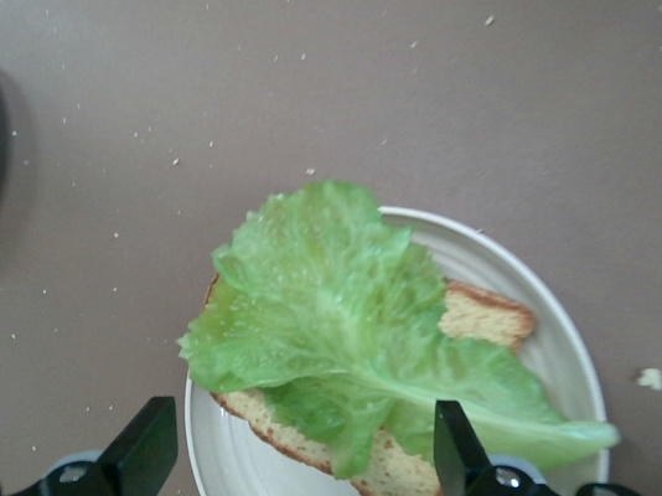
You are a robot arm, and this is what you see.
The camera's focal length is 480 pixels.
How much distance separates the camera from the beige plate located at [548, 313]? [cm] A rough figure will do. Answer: 20cm.
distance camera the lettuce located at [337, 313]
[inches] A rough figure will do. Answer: 8in.
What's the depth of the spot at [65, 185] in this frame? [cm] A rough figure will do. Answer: 34cm.
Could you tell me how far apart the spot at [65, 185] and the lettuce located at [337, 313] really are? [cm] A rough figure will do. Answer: 24cm.
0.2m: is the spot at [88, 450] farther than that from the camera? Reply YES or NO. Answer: YES.
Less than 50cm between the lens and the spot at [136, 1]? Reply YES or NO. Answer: YES.
